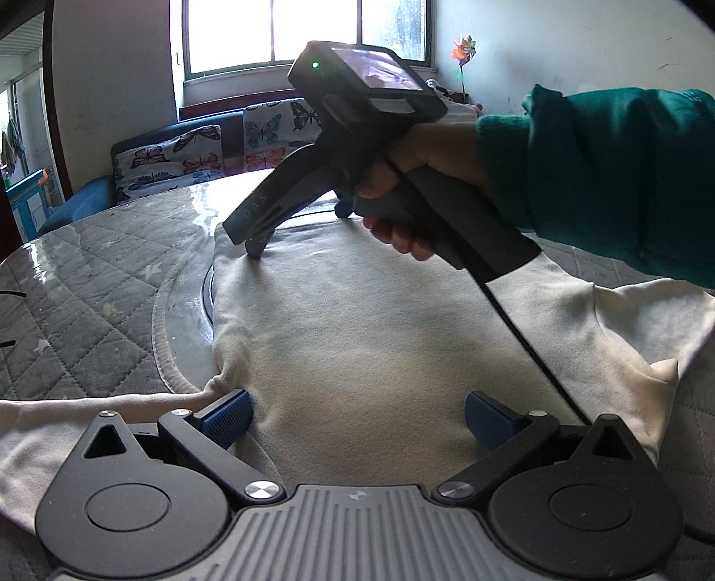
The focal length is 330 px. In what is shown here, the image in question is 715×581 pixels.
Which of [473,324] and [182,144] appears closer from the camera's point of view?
[473,324]

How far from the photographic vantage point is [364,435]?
5.85 inches

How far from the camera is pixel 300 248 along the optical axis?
287 mm

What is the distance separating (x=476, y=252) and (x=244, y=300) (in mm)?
157

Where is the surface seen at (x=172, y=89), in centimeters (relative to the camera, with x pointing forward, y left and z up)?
(131.7, 104.1, 125.6)

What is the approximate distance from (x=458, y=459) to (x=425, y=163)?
0.515ft

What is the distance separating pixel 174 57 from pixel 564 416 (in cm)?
224.5

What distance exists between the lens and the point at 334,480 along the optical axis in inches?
5.12

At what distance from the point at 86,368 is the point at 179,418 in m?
0.161

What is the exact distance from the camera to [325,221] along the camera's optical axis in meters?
0.330

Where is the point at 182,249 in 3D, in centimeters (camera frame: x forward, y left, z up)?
(29.7, 17.8, 6.5)

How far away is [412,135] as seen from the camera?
0.168m

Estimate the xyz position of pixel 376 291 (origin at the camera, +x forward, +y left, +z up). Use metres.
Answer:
(0.238, -0.012, 0.017)

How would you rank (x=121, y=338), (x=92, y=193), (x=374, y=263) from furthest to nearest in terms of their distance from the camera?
1. (x=92, y=193)
2. (x=374, y=263)
3. (x=121, y=338)

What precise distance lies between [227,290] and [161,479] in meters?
0.190

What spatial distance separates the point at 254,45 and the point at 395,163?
8.890 ft

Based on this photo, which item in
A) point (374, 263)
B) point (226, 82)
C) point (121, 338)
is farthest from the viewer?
point (226, 82)

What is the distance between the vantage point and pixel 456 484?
0.206ft

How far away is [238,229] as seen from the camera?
20.8 cm

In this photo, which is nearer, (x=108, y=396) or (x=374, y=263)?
(x=108, y=396)

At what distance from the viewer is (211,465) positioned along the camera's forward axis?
6.7 centimetres

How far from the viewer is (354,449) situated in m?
0.143

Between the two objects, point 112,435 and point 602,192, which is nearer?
point 112,435
